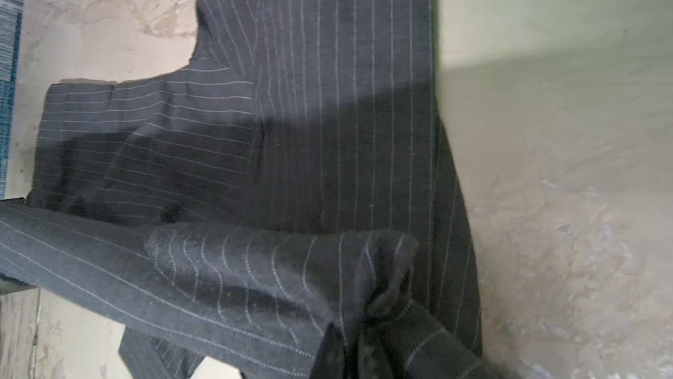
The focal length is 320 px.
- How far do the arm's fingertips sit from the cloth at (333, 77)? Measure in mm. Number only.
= 155
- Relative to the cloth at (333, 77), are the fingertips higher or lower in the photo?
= lower
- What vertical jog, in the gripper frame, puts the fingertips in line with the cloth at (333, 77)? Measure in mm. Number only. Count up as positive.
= 38
